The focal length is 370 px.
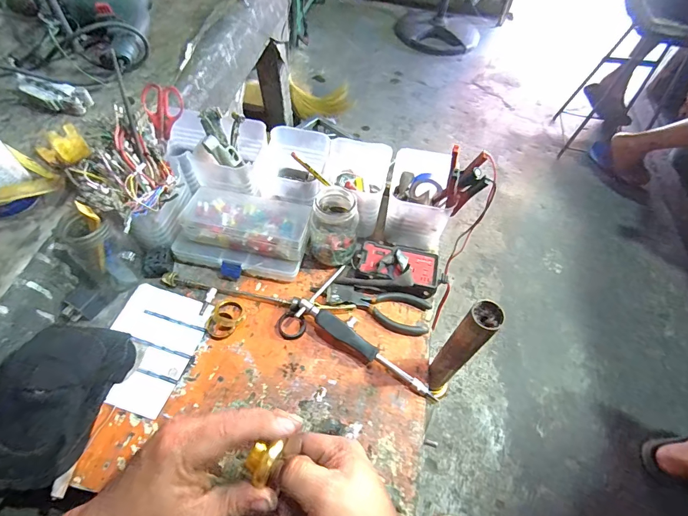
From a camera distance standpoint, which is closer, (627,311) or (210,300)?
(210,300)

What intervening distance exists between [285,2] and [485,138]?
0.89 metres

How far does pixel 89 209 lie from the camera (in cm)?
38.7

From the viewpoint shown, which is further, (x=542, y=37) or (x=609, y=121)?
(x=542, y=37)

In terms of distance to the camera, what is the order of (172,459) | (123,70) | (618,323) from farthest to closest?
(618,323) > (123,70) > (172,459)

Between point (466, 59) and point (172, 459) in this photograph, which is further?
point (466, 59)

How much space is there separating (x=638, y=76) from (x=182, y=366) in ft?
5.91

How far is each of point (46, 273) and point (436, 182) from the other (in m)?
0.51

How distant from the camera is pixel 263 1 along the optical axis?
83.9 cm

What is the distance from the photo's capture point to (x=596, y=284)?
43.72 inches

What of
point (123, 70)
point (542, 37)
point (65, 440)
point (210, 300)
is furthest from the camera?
point (542, 37)

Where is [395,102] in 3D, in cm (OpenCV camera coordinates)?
(21.5, -64.7, 153.2)

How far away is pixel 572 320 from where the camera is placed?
1032mm

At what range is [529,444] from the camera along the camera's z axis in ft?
2.78

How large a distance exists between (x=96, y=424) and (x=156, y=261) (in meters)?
0.20

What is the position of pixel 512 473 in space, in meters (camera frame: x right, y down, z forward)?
(0.373, 0.476, 0.812)

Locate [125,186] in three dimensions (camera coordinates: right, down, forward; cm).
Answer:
(-25.8, -8.4, 43.4)

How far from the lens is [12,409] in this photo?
0.35 metres

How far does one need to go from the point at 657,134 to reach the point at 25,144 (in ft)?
5.28

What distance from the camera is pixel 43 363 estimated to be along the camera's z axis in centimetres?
36.8

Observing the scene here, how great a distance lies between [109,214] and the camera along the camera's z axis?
0.41 meters

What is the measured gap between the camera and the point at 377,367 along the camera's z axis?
0.44 m

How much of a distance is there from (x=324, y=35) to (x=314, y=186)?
1.67 meters
